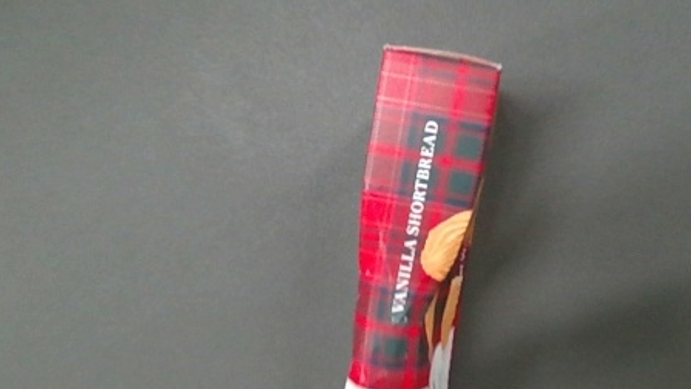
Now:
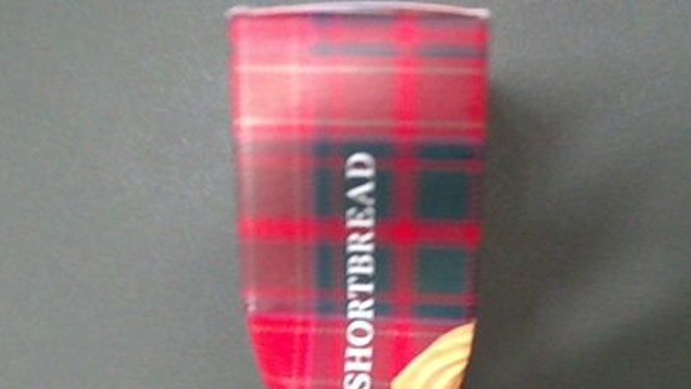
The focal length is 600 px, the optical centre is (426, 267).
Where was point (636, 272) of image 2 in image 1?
[559, 217]
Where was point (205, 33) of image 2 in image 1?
[292, 41]
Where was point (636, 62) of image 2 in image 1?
[567, 84]
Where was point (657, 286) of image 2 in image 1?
[572, 227]
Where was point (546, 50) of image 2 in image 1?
[511, 71]
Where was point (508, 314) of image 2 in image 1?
[475, 239]
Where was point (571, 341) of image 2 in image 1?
[515, 260]
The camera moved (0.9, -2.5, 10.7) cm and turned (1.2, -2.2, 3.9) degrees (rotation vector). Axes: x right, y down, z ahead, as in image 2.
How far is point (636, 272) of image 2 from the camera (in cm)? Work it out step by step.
Match in image 1: (559, 217)
Lens distortion: small
Corrected for the turn = (559, 217) rotated by (-1.2, 2.2, -3.9) degrees = (580, 219)
Shift in x = 580 - 636 = -56 px
Pixels from centre = 580 - 426 = 154 px
Depth = (focal length * move right - pixels from centre * move ahead) / shift = (600 * 0.9 - 154 * 10.7) / (-56) = (540 - 1647.8) / (-56) = -1107.8 / (-56) = 19.8 cm
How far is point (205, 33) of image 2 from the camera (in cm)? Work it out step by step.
Match in image 1: (292, 41)
Lens distortion: small
Corrected for the turn = (292, 41) rotated by (-1.2, 2.2, -3.9) degrees = (303, 66)
Shift in x = 303 - 205 = 98 px
Pixels from centre = 303 - 426 = -123 px
Depth = (focal length * move right - pixels from centre * move ahead) / shift = (600 * 0.9 - (-123) * 10.7) / 98 = (540 - (-1316.1)) / 98 = 1856.1 / 98 = 18.9 cm
